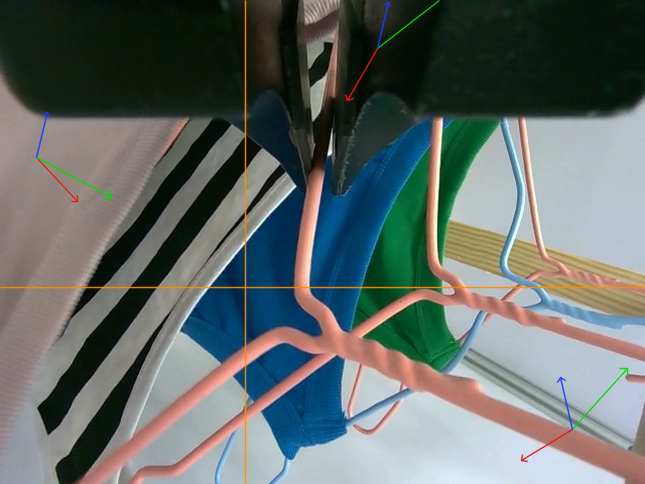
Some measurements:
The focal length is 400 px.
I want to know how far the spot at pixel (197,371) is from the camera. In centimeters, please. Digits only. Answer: 56.1
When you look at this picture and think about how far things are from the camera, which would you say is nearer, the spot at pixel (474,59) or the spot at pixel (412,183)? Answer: spot at pixel (474,59)
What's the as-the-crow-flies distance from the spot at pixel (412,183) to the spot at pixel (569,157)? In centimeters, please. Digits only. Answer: 54.4
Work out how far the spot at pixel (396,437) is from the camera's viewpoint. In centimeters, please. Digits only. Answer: 53.6
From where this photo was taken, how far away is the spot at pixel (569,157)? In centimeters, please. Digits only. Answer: 71.4
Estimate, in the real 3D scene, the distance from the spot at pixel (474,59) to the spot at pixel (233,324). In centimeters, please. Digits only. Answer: 27.6
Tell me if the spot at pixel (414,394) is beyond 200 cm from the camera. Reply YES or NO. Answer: NO.
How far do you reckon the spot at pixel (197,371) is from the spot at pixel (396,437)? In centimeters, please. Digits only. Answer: 29.3
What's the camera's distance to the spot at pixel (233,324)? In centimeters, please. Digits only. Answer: 28.7
